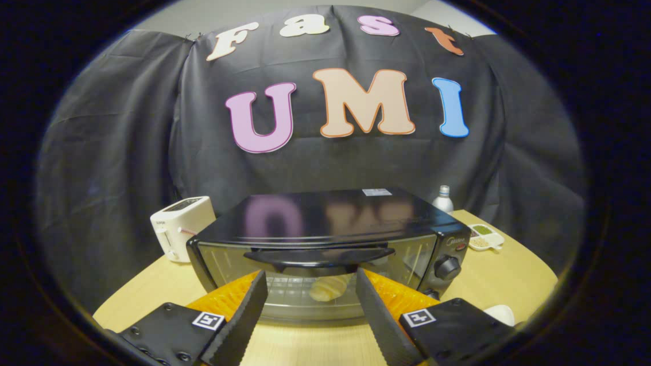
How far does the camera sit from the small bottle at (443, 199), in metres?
0.414
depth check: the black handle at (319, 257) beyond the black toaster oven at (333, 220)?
no
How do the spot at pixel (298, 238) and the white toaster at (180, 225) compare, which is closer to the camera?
spot at pixel (298, 238)
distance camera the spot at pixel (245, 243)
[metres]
0.159
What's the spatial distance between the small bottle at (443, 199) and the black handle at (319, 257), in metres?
0.411
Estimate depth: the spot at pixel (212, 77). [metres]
0.621
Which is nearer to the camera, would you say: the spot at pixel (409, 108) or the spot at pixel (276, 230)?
spot at pixel (276, 230)
